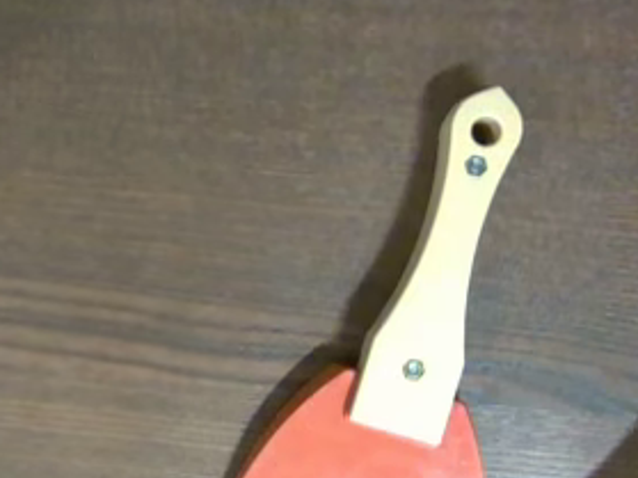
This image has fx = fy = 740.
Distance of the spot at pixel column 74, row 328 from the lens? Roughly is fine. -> 277 millimeters
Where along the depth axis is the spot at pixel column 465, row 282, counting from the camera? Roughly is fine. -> 284 millimeters
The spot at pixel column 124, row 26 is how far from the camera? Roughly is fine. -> 288 millimeters
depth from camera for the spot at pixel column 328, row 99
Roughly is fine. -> 297 millimeters
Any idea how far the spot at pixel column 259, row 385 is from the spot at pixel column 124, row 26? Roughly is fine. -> 150 millimeters
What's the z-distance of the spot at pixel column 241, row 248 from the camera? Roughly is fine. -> 289 millimeters
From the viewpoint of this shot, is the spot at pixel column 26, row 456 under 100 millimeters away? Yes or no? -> no
